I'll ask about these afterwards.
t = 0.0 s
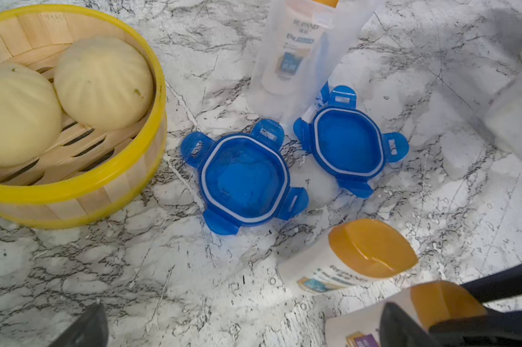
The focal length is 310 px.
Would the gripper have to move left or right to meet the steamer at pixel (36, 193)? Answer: left
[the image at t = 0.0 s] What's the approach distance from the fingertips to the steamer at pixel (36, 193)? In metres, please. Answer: 0.092 m
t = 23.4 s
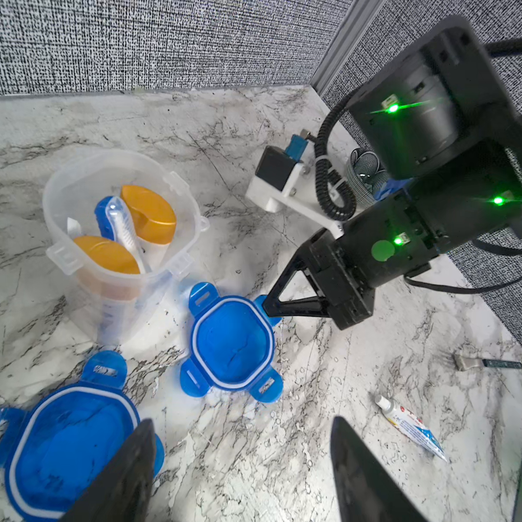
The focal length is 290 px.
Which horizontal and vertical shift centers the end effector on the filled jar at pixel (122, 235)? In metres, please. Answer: left by 0.066 m, up by 0.026 m
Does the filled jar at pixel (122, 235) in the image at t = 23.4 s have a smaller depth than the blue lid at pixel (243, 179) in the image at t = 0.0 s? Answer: yes
